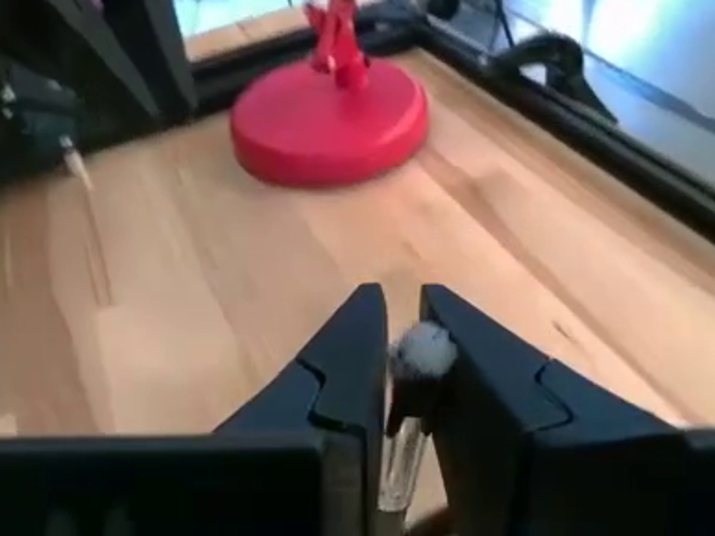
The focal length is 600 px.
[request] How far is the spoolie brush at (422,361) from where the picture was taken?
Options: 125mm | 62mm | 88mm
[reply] 88mm
